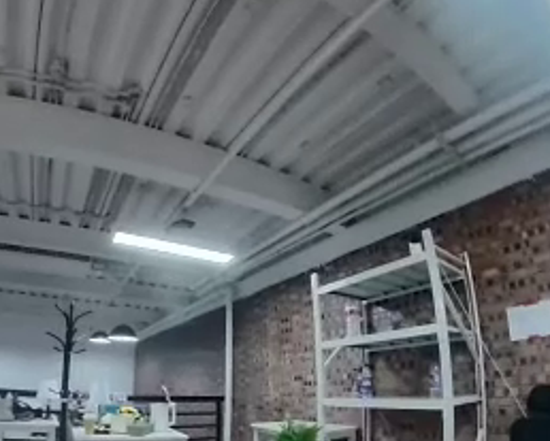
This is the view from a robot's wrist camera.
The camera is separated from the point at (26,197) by 3.03 metres.
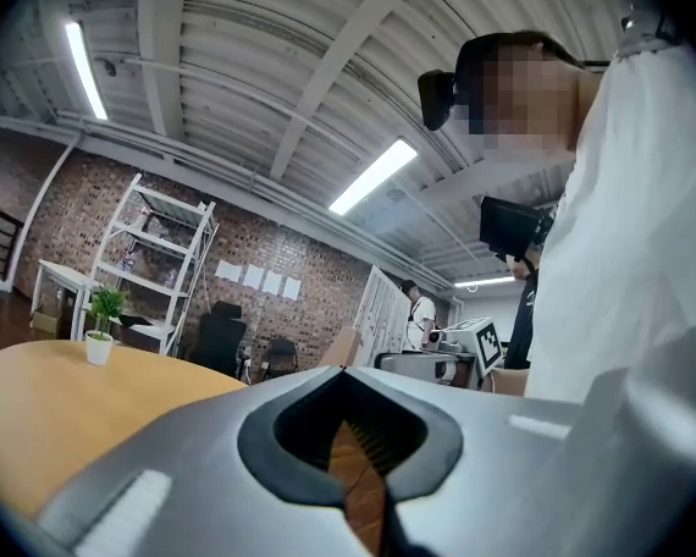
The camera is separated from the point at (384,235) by 3.46 metres.
